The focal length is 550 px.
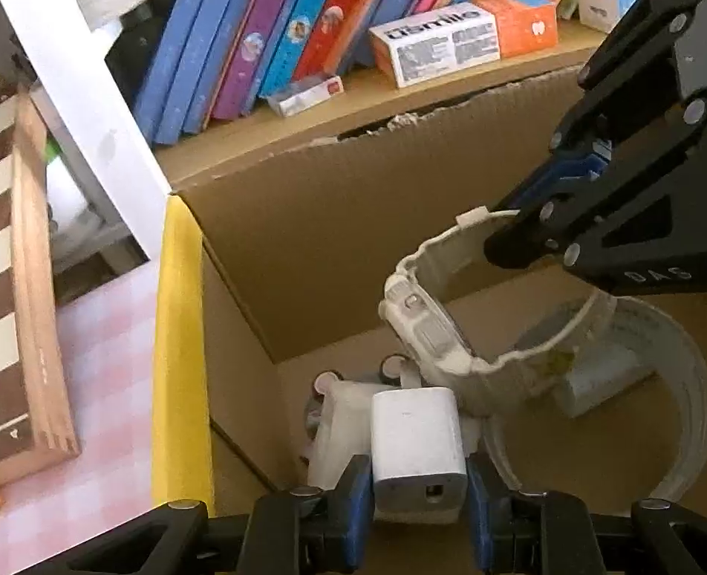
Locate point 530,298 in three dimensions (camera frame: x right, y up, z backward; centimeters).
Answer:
(9.3, -0.5, -28.2)

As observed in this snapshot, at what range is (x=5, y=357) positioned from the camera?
272 mm

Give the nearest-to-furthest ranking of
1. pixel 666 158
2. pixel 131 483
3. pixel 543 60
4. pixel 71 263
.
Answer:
pixel 666 158 < pixel 131 483 < pixel 543 60 < pixel 71 263

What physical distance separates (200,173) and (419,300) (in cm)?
28.4

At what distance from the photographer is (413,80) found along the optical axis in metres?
0.403

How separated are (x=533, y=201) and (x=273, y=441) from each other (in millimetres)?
144

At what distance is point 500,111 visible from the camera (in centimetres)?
22.2

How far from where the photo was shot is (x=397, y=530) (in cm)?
21.3

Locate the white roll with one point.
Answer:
(683, 400)

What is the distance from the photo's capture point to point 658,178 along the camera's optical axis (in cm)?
11.5

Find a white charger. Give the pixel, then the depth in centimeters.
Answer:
(416, 437), 13.6 centimeters

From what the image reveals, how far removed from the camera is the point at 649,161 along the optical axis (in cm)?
11.5

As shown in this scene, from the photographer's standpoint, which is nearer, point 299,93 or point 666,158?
point 666,158

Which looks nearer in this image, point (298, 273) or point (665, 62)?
point (665, 62)

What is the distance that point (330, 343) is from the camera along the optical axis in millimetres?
295

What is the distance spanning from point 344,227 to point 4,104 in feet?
1.027

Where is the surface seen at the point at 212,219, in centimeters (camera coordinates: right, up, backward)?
(-6.0, 2.9, -23.0)

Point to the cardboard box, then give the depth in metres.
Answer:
(245, 296), 0.260 metres

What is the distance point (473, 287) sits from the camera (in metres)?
0.290

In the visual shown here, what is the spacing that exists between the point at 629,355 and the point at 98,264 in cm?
43.5
